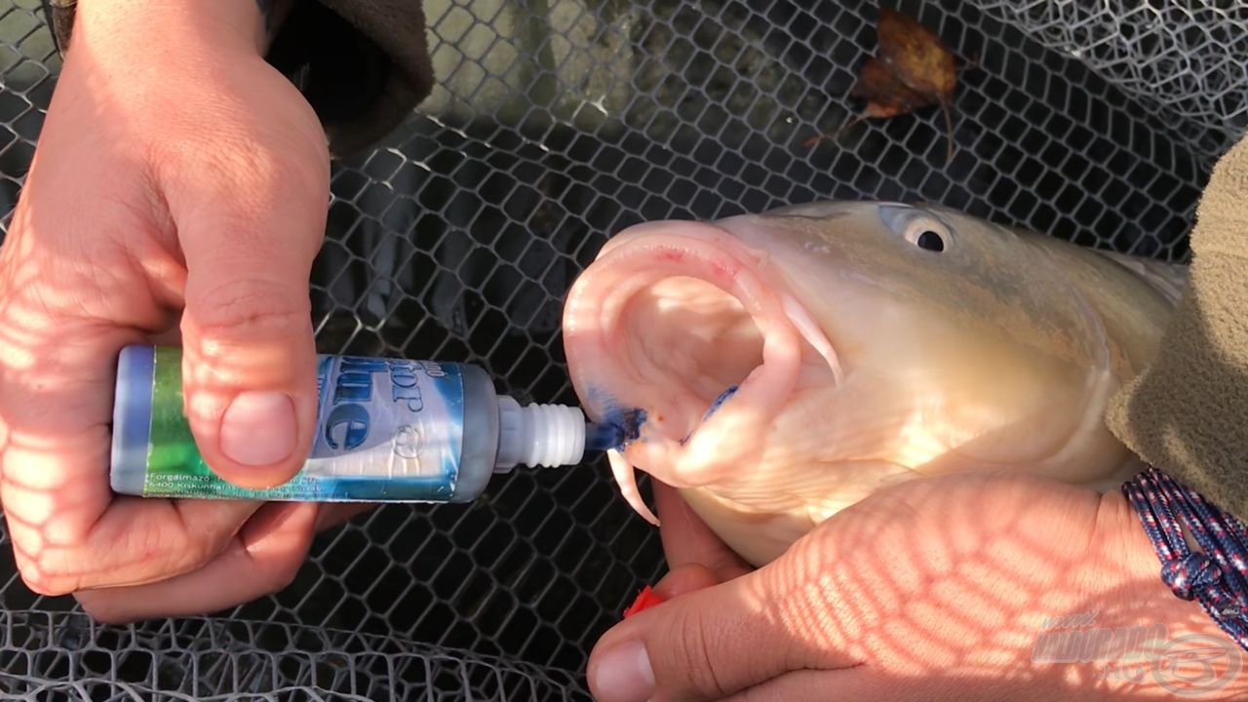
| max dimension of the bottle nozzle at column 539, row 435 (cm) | 1.6 |
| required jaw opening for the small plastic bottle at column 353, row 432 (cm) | 2.5 |
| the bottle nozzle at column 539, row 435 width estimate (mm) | 11 |
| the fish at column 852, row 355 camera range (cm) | 28.0 |
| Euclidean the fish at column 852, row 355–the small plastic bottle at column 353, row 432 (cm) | 9.2 |
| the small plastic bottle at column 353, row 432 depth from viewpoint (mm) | 267 |
